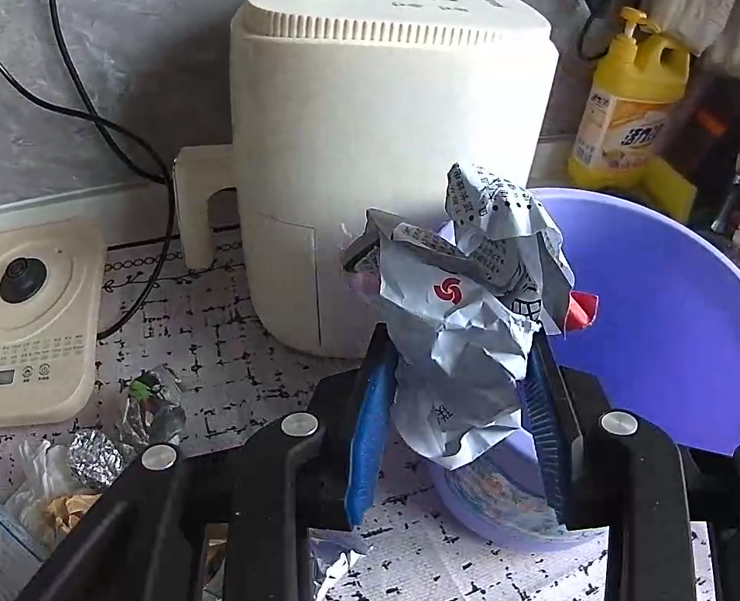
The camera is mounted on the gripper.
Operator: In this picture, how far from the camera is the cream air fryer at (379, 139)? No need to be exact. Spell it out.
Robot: nine inches
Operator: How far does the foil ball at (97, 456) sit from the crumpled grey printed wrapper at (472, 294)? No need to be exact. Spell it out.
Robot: eleven inches
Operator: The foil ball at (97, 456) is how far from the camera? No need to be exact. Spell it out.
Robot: ten inches
